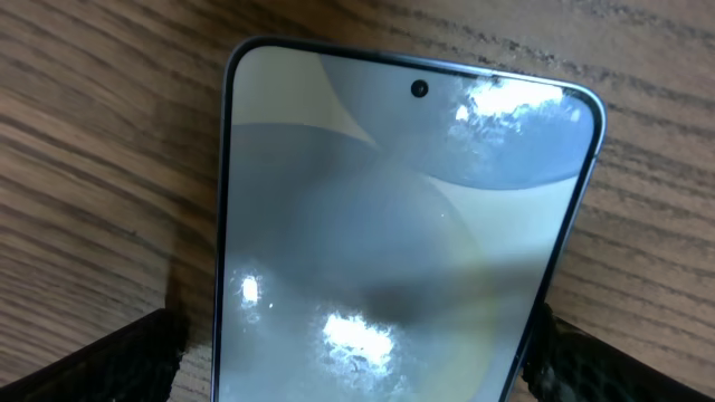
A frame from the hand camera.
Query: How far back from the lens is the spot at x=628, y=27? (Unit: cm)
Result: About 7 cm.
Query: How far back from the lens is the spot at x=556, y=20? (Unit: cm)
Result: About 7 cm.
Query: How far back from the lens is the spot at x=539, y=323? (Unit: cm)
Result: About 9 cm.
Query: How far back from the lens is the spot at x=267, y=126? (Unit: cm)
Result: About 8 cm.
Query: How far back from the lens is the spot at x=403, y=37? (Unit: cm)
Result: About 8 cm.
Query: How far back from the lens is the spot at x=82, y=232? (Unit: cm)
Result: About 9 cm.
